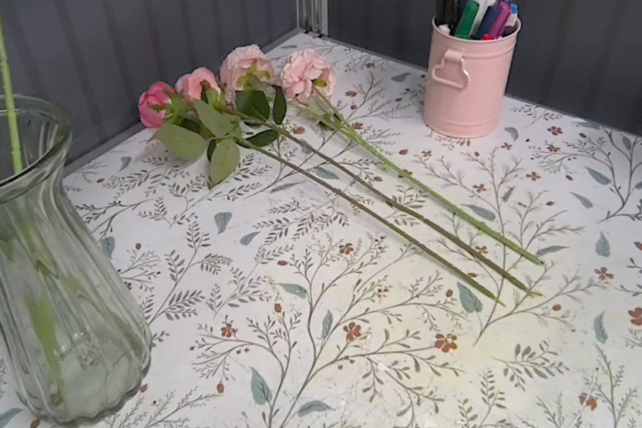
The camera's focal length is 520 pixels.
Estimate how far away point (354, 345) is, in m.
0.425
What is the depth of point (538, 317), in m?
0.434
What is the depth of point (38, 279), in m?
0.307
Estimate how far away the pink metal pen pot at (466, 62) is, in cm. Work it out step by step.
Actual span ≈ 10.7 cm
Opposite edges: (460, 137), (474, 40)
Span in pixels = √((474 − 460)² + (137 − 40)²) = 98 px
Depth = focal length × actual span ÷ span in pixels = 520 × 10.7 ÷ 98 = 56.8 cm
